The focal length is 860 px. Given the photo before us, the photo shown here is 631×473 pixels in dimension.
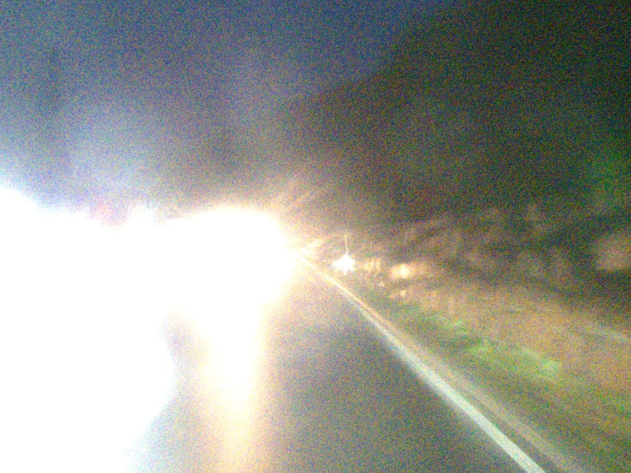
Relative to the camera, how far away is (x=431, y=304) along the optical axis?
18.3 meters

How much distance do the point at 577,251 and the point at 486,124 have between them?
70.0 feet

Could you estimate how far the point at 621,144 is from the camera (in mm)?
21082

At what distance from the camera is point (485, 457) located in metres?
6.49

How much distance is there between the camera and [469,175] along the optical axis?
127 feet

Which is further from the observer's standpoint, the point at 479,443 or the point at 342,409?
the point at 342,409

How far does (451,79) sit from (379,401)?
51355mm

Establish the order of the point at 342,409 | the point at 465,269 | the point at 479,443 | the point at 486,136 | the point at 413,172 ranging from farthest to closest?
the point at 413,172 > the point at 486,136 > the point at 465,269 > the point at 342,409 > the point at 479,443

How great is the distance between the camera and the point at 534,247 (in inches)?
445

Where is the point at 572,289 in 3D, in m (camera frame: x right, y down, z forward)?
(2.91, 0.57, 9.77)

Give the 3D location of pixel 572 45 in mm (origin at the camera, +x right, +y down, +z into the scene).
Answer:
(7089, -5021, 23833)

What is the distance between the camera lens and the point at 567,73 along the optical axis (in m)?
23.7

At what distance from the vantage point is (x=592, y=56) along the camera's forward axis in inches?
906

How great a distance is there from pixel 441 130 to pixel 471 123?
1477 cm

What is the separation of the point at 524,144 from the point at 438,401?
20.7 meters

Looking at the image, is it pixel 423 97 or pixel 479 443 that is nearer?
pixel 479 443

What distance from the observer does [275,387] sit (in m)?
9.47

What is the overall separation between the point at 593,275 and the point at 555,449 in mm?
2923

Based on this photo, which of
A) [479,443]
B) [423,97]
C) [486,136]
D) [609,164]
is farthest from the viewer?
[423,97]

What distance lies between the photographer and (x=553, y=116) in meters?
24.1

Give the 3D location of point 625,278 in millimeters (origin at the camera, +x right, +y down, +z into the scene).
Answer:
(2952, 381, 8210)

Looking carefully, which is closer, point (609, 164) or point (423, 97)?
point (609, 164)

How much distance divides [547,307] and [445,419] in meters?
3.13
